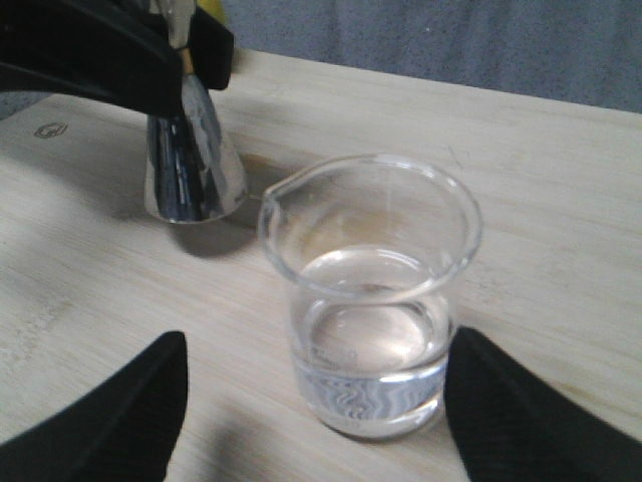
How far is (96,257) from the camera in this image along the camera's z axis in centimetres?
19.4

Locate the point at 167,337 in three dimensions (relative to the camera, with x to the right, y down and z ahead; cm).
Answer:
(-3.4, 2.3, 10.8)

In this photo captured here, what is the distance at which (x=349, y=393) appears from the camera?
141mm

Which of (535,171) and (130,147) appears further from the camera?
(130,147)

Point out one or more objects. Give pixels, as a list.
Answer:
- clear glass beaker [371, 302]

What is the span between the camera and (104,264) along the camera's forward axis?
19.1cm

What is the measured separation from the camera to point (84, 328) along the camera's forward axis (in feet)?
0.550

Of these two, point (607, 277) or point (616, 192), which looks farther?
point (616, 192)

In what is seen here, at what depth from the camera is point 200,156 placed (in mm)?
174

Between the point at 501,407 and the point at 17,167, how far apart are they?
25.2 cm

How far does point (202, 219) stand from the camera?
0.606 feet

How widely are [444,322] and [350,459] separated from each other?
53 millimetres

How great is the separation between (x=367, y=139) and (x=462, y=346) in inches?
6.31

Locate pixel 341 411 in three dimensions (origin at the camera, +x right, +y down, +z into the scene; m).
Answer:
(0.005, 0.050, 0.138)

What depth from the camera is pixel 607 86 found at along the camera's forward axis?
0.432m

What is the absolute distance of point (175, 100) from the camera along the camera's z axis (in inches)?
6.14

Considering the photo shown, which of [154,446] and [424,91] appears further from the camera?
[424,91]

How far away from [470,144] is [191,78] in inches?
5.41
